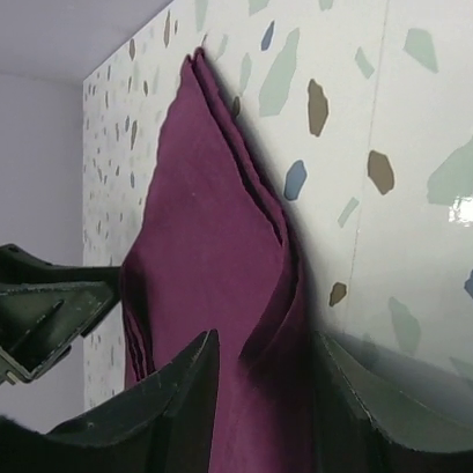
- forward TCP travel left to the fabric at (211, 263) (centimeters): 6.6
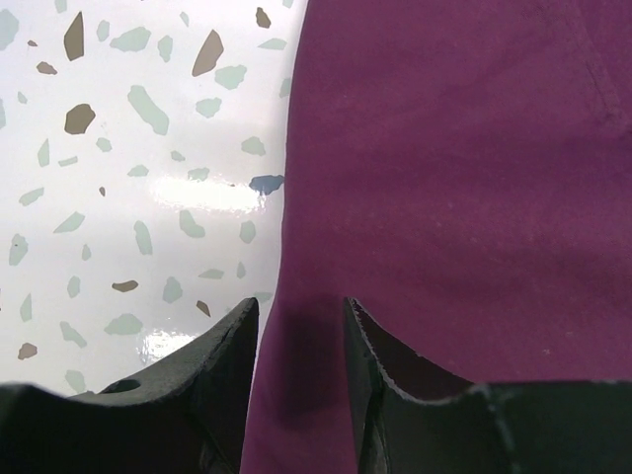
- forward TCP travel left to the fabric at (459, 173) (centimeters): 7.9
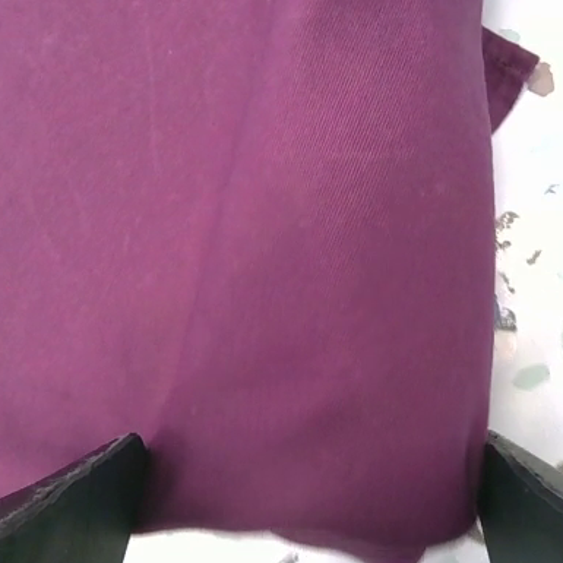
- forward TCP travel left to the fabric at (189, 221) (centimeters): 4.8
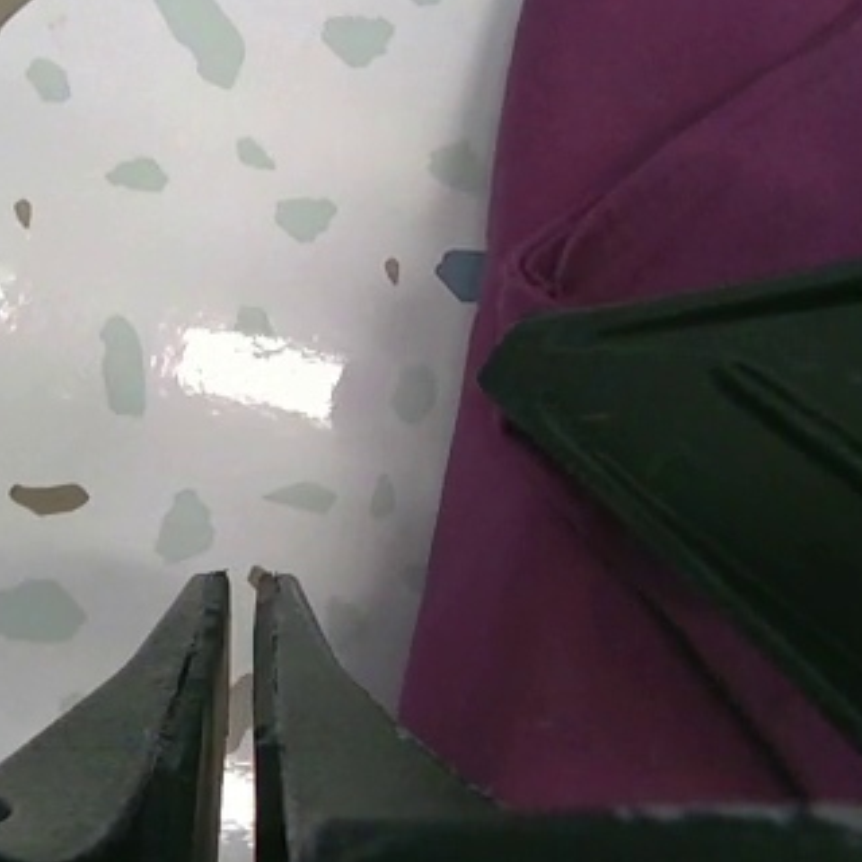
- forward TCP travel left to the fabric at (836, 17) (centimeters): 13.2
